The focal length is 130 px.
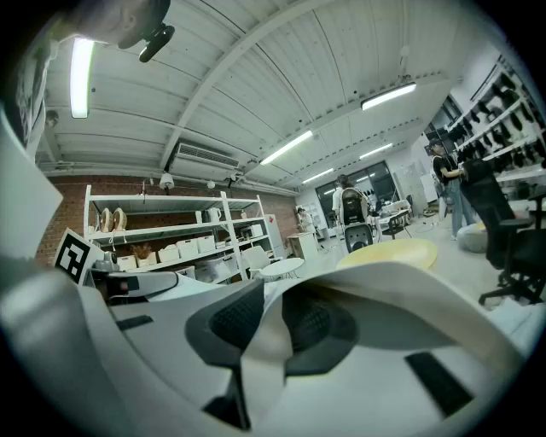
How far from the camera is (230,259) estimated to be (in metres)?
1.88

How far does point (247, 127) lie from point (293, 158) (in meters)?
1.83

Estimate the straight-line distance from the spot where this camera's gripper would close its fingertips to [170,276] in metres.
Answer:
0.15

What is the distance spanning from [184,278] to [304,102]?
259.0 cm

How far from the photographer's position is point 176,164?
1.78 metres

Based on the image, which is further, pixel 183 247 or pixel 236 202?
pixel 236 202

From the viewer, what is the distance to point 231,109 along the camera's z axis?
5.001ft

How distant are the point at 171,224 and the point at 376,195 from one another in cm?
657.7

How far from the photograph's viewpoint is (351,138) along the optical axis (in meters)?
3.00

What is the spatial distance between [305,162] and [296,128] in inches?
69.33

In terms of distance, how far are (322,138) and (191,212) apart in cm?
344.1

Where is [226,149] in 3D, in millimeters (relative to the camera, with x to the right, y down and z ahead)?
(-954, -1362, 2370)

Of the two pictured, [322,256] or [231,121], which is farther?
[322,256]

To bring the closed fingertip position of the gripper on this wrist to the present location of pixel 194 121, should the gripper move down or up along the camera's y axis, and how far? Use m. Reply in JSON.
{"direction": "up", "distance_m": 1.469}

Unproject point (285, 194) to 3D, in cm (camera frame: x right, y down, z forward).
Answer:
(52.0, -94.6, 540.1)

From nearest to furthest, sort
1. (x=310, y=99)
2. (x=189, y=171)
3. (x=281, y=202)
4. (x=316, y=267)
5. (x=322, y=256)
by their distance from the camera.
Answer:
(x=310, y=99), (x=189, y=171), (x=316, y=267), (x=322, y=256), (x=281, y=202)

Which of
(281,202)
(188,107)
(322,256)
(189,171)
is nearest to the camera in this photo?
(188,107)

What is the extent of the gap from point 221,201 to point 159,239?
1232 millimetres

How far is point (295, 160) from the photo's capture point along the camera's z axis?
12.077ft

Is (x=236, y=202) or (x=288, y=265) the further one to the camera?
(x=236, y=202)

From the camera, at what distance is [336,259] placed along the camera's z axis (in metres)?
2.77

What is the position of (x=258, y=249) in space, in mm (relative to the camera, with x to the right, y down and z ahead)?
(-266, 623, 2339)

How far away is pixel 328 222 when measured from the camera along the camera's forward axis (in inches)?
210.41

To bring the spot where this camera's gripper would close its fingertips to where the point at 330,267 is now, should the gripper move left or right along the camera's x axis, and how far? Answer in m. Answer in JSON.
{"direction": "right", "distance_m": 1.227}

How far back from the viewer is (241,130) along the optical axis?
2.00 meters

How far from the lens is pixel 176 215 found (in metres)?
1.97

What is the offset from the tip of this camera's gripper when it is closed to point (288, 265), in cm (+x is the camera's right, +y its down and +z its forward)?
(17.3, 47.6, 120.5)
